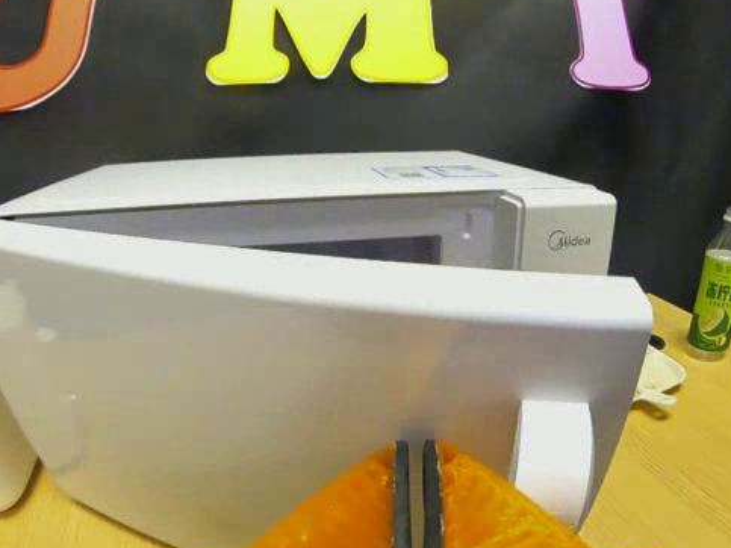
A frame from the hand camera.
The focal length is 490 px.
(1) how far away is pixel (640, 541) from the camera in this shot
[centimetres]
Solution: About 22.0 centimetres.
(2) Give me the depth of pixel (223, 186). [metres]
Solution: Looks like 0.274 metres.
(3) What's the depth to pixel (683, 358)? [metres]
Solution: 0.471 metres from the camera.
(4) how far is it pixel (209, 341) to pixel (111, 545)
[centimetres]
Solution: Roughly 24.6 centimetres.
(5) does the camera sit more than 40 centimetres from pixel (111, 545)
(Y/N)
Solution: N
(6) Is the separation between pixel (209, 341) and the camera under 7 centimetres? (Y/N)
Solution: N
